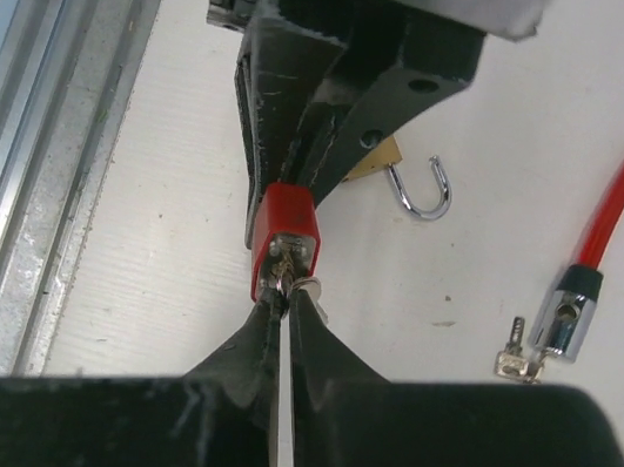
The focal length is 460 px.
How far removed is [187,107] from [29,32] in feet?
0.386

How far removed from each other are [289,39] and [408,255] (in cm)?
21.3

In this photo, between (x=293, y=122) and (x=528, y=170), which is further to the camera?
(x=528, y=170)

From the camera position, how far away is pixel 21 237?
10.85 inches

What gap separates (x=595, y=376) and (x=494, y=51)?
231mm

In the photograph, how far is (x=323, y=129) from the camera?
152 mm

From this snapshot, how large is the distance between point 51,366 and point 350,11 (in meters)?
0.264

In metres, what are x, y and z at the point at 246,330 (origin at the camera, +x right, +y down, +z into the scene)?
(-0.015, 0.022, 0.104)

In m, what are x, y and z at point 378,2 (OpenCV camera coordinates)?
(0.015, -0.053, 0.107)

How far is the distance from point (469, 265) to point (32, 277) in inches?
10.93

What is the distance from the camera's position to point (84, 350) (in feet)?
0.874

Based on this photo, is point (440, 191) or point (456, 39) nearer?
point (456, 39)

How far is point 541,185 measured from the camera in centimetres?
31.9

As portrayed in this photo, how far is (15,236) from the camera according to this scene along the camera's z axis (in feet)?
0.903

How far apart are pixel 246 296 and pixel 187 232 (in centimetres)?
5.4

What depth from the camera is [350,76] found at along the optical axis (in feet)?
0.432

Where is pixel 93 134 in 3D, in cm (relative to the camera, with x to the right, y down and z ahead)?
(-14.2, -6.4, 29.1)

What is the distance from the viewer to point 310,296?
0.148 metres

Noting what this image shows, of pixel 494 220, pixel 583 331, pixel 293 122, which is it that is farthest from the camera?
pixel 494 220

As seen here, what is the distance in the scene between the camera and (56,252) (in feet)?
0.907

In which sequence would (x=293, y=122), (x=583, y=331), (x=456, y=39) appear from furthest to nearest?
(x=583, y=331)
(x=293, y=122)
(x=456, y=39)

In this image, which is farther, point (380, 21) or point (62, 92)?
point (62, 92)

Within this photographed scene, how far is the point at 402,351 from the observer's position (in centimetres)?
29.0
